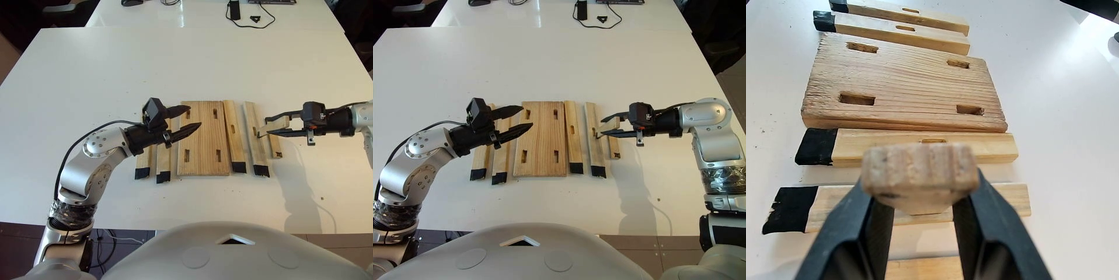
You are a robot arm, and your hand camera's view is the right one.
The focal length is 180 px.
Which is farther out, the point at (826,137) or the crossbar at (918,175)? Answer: the point at (826,137)
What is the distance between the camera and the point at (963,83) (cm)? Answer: 21.1 centimetres
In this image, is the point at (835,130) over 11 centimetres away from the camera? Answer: yes
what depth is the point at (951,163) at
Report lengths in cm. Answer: 6.1 centimetres
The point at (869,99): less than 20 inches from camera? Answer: yes
